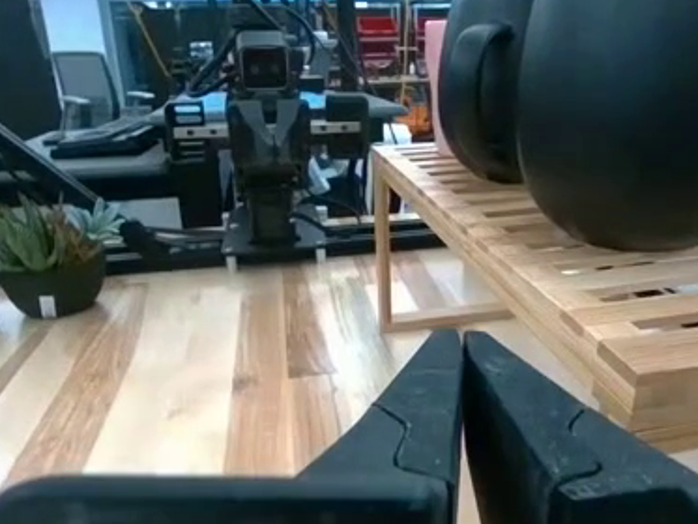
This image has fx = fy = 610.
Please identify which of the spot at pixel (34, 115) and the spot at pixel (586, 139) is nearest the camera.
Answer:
spot at pixel (586, 139)
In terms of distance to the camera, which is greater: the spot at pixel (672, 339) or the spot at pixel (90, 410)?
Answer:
spot at pixel (90, 410)
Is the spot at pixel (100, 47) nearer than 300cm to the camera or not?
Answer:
No.
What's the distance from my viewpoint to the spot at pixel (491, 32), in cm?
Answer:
30.7
